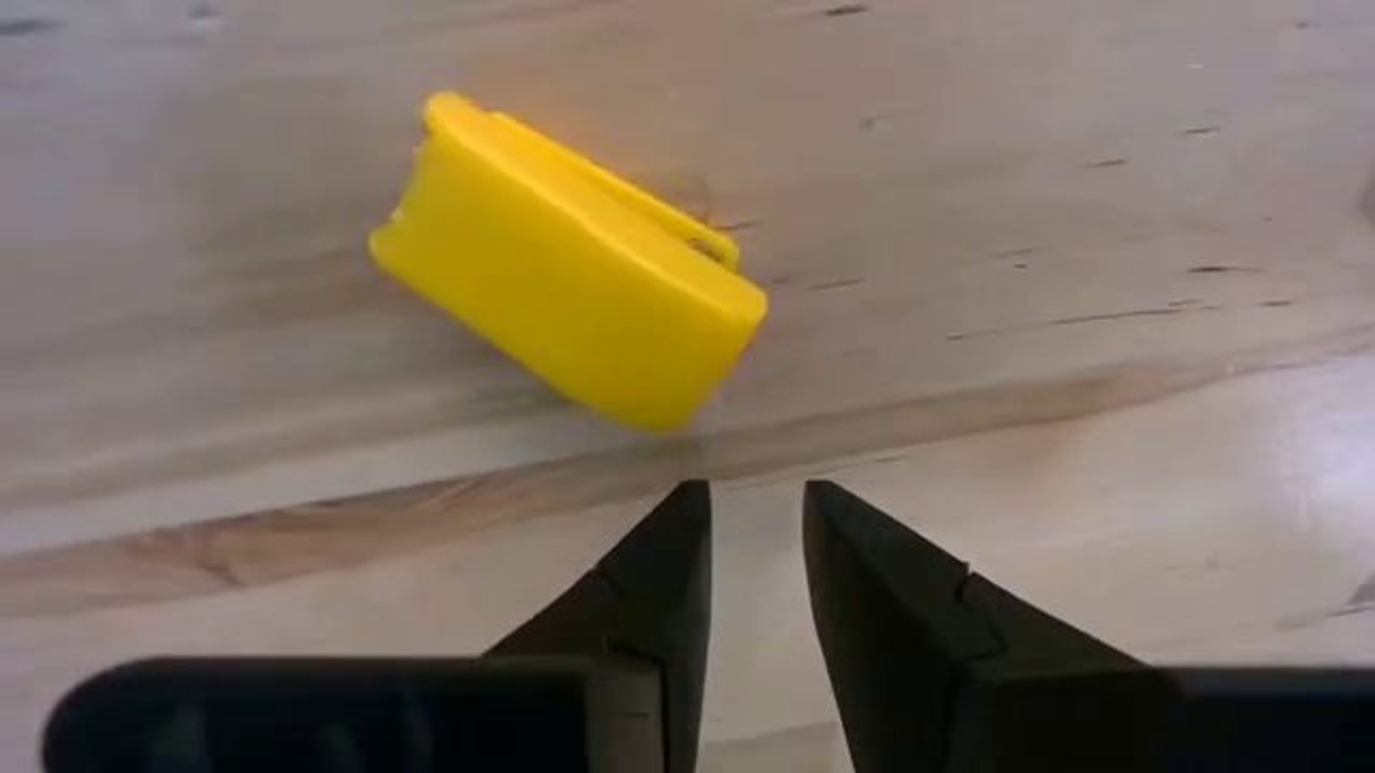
Could a parallel gripper set to 4 centimetres close around the small yellow staple remover @ <572, 271>?
1: No
2: Yes

2

Report the longest visible dimension of the small yellow staple remover @ <572, 271>.
1: 1.7 centimetres
2: 2.5 centimetres
3: 3.6 centimetres
4: 5.2 centimetres

3

